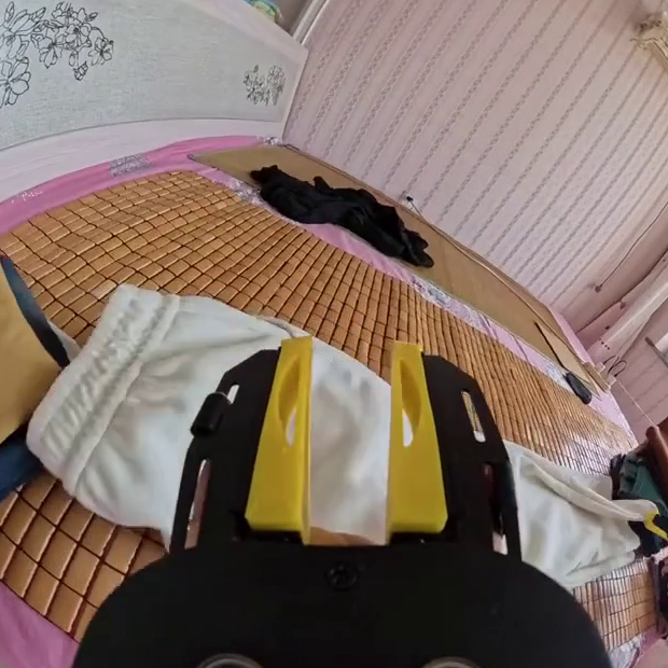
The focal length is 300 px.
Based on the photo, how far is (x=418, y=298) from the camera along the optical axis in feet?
2.827

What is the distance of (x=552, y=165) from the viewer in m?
1.433

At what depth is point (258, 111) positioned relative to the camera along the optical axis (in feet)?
4.169

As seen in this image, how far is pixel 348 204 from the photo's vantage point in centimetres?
101.5

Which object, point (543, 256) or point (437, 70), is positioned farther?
point (543, 256)

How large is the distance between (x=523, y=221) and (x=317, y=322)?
1.872 m

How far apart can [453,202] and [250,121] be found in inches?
51.66

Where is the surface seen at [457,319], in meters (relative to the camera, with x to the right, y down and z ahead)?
(0.385, -0.046, 0.896)

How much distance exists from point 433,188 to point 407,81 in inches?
27.50

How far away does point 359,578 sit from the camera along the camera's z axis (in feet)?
0.147

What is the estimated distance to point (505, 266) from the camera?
75.72 inches

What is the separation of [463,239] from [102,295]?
6.702 feet

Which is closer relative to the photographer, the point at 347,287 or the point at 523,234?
the point at 347,287

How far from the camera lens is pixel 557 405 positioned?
0.828 meters

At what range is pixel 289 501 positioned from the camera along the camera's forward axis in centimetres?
6.4

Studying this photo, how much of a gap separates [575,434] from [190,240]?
3.957ft

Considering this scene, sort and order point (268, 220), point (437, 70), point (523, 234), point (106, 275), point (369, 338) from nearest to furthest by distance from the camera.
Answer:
point (106, 275), point (369, 338), point (268, 220), point (437, 70), point (523, 234)

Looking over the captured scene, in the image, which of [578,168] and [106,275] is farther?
[578,168]

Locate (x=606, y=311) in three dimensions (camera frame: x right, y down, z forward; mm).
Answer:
(2171, -187, 1814)

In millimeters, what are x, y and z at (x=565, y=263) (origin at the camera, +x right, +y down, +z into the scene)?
(1671, -523, 1771)

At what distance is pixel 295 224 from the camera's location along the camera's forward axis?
2.866 ft

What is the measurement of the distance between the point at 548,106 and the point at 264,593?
2269 millimetres

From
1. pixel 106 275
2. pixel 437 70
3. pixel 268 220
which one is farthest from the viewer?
pixel 437 70
